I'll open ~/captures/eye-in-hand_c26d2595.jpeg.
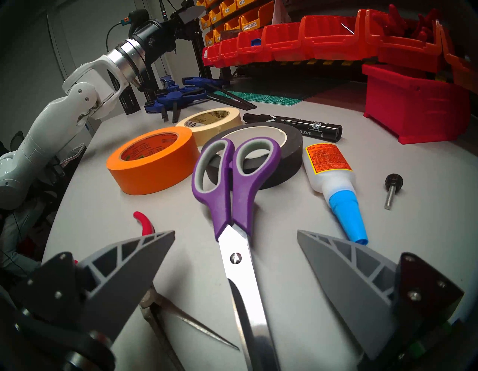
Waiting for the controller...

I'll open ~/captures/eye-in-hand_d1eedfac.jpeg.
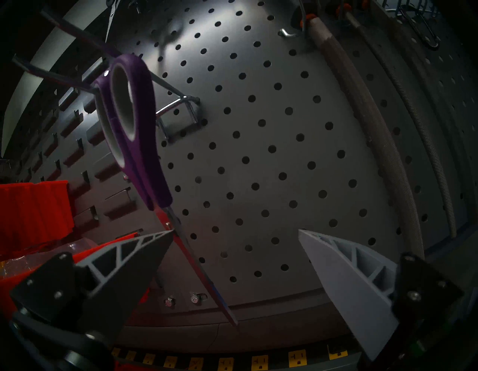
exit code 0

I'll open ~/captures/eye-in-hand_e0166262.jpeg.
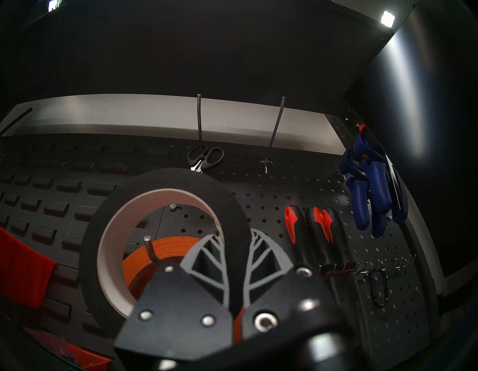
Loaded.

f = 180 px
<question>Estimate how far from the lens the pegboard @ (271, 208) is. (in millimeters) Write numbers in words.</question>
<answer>three hundred fifteen millimetres</answer>
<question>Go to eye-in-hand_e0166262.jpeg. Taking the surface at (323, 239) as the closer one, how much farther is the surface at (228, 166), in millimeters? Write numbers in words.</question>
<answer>one hundred fifteen millimetres</answer>
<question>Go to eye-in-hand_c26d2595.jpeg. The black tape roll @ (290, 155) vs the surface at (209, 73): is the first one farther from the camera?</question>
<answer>no</answer>
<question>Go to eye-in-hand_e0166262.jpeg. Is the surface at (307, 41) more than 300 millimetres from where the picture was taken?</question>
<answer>yes</answer>
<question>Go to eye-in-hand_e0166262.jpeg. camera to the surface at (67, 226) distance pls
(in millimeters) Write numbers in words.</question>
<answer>two hundred forty-five millimetres</answer>
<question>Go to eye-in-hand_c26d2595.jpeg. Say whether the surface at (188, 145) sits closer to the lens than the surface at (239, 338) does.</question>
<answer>no</answer>
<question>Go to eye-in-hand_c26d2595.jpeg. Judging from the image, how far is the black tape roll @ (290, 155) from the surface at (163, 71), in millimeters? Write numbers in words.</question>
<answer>two thousand four hundred fifty millimetres</answer>
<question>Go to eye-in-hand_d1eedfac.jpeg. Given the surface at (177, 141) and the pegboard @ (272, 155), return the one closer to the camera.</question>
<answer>the pegboard @ (272, 155)</answer>
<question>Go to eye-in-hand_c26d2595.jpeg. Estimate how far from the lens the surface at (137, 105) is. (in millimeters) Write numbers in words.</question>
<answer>seven hundred eight millimetres</answer>
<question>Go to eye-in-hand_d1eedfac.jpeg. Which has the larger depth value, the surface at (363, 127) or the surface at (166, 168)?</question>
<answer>the surface at (166, 168)</answer>
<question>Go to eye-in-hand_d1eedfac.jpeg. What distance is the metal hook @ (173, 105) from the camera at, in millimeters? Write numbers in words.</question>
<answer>one hundred sixty-seven millimetres</answer>
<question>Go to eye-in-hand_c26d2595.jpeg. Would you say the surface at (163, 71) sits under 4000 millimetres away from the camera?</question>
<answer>yes</answer>
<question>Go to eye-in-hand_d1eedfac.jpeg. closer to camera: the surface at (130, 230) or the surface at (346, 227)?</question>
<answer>the surface at (346, 227)</answer>
